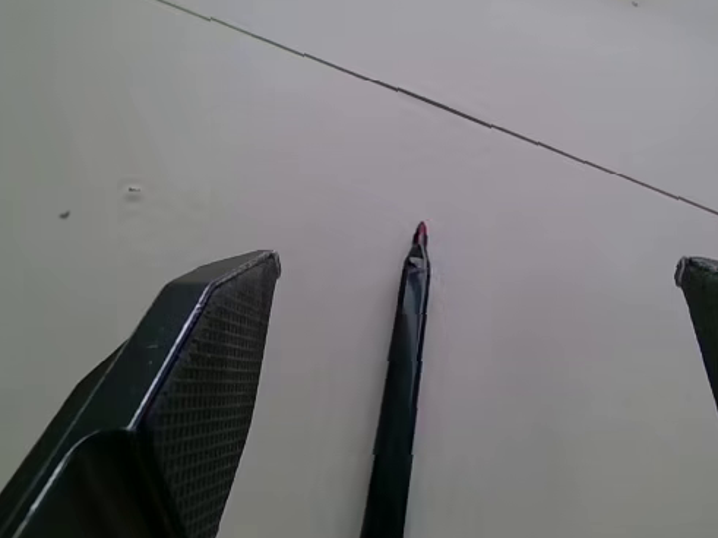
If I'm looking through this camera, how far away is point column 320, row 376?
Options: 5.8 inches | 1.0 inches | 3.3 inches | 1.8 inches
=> 5.8 inches
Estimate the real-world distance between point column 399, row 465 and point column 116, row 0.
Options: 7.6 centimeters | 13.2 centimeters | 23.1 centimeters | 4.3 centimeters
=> 23.1 centimeters
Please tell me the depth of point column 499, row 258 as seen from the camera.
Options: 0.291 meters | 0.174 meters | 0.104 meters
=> 0.174 meters
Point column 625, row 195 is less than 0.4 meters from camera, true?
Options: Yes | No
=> Yes
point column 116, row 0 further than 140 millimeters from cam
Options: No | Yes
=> Yes
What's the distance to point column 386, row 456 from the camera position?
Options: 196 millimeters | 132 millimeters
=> 132 millimeters
